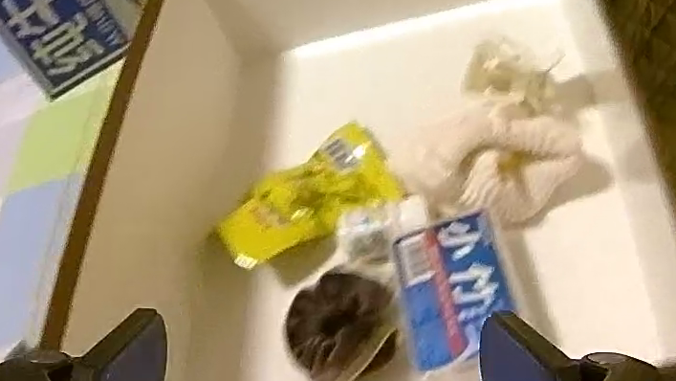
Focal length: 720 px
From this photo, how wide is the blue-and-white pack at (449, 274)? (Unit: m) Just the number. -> 0.051
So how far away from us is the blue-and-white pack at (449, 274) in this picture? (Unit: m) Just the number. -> 0.327
